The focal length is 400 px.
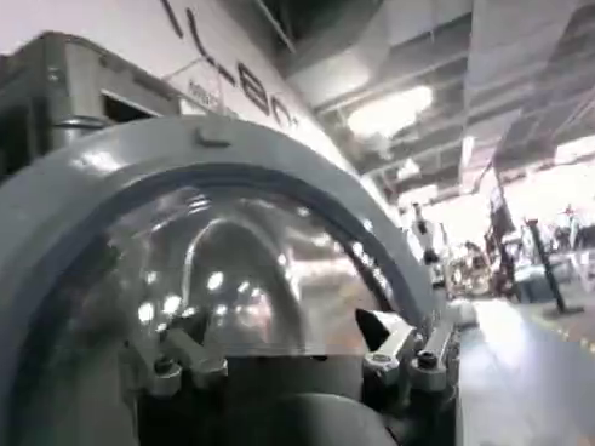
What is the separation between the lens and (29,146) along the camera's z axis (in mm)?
472

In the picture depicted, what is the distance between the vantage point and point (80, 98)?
500mm

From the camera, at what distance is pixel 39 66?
490 mm

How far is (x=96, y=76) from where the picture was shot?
53.4cm

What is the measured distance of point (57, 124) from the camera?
0.473m

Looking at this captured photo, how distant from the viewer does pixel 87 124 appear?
0.499 m

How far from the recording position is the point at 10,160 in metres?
0.473

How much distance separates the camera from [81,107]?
0.498 metres

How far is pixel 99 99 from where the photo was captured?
0.528 m

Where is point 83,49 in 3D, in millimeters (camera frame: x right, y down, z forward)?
(-297, -241, 528)
